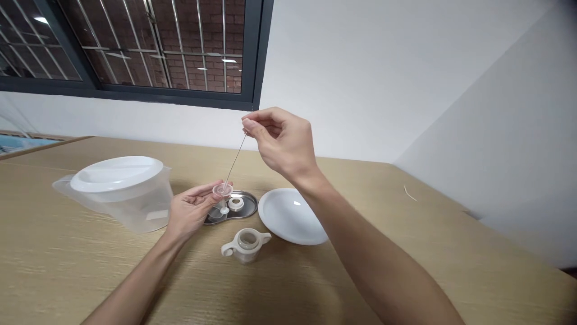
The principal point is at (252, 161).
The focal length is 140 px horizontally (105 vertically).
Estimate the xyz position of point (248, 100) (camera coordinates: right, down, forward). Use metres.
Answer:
(-0.021, -0.405, 0.697)

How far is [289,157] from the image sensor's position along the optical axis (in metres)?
0.155

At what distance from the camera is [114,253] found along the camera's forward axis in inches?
11.79

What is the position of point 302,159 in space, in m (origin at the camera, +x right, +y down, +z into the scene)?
(0.056, -0.003, 0.154)

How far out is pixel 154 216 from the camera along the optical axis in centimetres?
38.1

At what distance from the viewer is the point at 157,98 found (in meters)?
0.755

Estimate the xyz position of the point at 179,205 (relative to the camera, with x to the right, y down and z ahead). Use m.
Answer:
(-0.124, 0.098, 0.238)

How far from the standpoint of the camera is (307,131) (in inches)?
5.98

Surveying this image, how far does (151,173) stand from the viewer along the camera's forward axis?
0.854ft

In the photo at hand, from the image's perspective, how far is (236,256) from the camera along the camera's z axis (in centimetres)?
29.5

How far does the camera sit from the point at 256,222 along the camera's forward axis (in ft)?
1.257

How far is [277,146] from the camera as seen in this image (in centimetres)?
15.9
